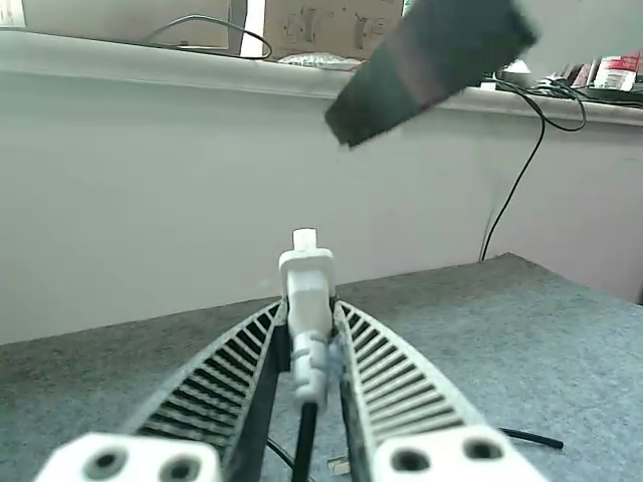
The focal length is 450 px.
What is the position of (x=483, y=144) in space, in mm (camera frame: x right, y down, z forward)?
(229, -141, 646)

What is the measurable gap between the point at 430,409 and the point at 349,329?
3.3 cm

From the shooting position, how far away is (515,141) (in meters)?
0.676

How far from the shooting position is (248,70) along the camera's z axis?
42.7 centimetres

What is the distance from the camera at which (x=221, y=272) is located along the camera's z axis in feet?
1.677

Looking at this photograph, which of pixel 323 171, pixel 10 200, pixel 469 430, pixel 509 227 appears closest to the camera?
pixel 469 430

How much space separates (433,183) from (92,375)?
1.530 ft

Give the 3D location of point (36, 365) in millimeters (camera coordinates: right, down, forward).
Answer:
(-278, 119, 443)

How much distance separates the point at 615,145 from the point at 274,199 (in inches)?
25.08

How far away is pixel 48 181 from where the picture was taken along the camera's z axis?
410 millimetres

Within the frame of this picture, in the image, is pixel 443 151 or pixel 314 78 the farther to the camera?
pixel 443 151

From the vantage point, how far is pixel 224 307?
1.789 ft

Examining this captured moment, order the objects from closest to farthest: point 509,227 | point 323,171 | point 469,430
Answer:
point 469,430 → point 323,171 → point 509,227

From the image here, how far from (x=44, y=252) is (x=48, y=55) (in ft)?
0.571

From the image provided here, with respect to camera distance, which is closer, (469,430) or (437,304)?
(469,430)

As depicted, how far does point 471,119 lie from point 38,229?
52.7 cm

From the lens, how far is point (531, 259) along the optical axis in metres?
0.791

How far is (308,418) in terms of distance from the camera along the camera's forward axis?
0.381ft

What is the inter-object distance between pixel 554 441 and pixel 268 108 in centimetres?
39.9

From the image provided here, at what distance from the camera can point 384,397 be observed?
0.308 ft

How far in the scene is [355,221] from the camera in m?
0.579

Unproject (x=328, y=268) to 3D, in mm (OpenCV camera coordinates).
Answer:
(2, 8, 140)

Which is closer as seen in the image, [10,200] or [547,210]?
[10,200]
